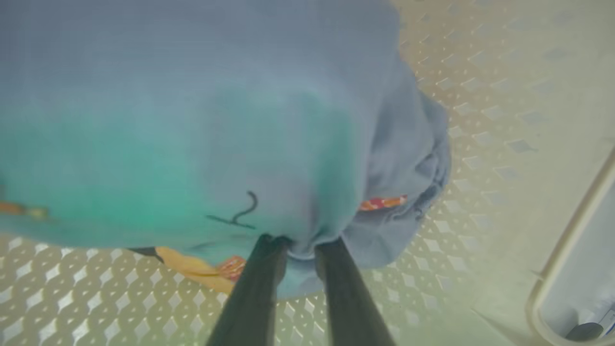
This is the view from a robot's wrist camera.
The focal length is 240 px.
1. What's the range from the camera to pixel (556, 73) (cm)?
26.5
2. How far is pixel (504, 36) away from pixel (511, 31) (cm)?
1.1
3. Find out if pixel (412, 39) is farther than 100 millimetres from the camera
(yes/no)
Yes.
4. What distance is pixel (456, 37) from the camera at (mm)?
203
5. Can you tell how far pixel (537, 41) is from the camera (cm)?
23.7
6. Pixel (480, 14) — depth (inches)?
7.9
